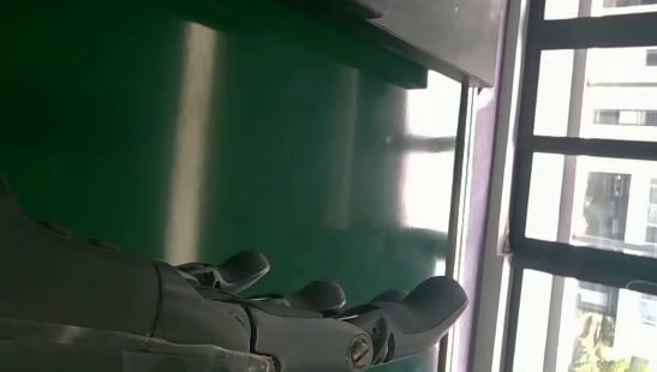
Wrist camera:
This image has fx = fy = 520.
[request] Say the depth of the point at (234, 84). Answer in metres. Leave out the unit.
[reply] 0.418
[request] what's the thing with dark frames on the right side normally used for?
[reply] It's a window, normally used to let in daylight and give a view outside.
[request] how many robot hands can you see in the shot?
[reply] There is one robot hand.
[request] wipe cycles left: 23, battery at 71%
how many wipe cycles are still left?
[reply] 23 wipe cycles
[request] How much distance separates the camera from the point at (224, 37)? Answer in metres. Leave out the unit.
[reply] 0.401
[request] Note to self: check how much farther the point at (270, 187) is from the camera than the point at (124, 65). Answer in metres. Leave out the unit.
[reply] 0.128
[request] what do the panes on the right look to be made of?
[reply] Clear glass
[request] Say the depth of the spot seen at (215, 143). Answer in metres. Leave out the unit.
[reply] 0.409
